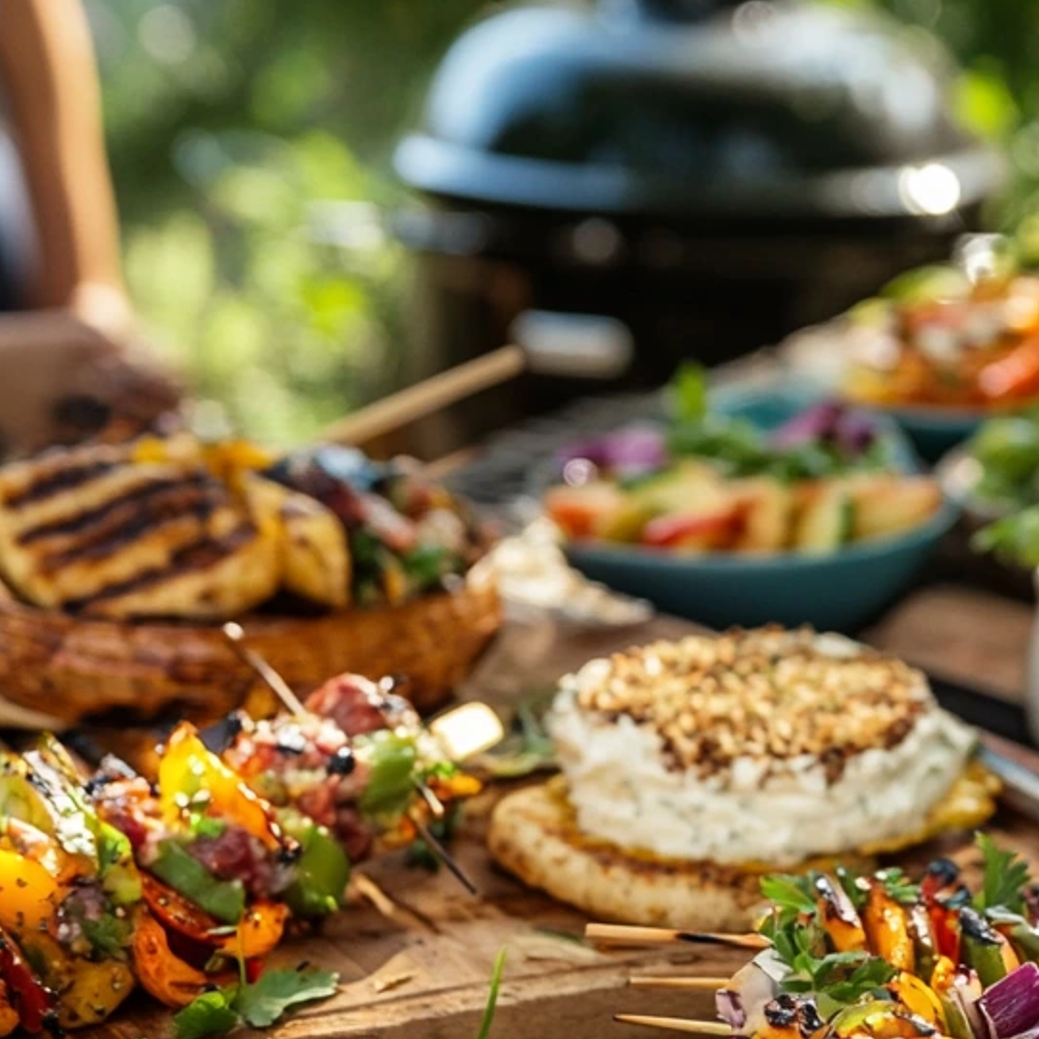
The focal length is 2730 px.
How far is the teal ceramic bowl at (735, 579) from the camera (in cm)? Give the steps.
Edges: (567, 557), (957, 517)
Physical size ≈ 14.9 cm
Size in pixels = √((957 − 567)² + (557 − 517)²) = 392 px
Distance = focal length × physical size / size in pixels = 2730 × 14.9 / 392 = 103.8 cm
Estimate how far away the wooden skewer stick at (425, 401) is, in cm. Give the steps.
Edges: (328, 441), (523, 352)
Physical size ≈ 8.5 cm
Size in pixels = √((523 − 328)² + (441 − 352)²) = 214 px
Distance = focal length × physical size / size in pixels = 2730 × 8.5 / 214 = 108.4 cm
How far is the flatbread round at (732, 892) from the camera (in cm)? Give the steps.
Edges: (488, 828), (993, 812)
Physical size ≈ 14.9 cm
Size in pixels = √((993 − 488)² + (828 − 812)²) = 505 px
Distance = focal length × physical size / size in pixels = 2730 × 14.9 / 505 = 80.5 cm
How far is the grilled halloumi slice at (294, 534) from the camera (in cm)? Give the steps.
Edges: (248, 476), (347, 606)
Physical size ≈ 5.5 cm
Size in pixels = √((347 − 248)² + (606 − 476)²) = 163 px
Distance = focal length × physical size / size in pixels = 2730 × 5.5 / 163 = 92.1 cm
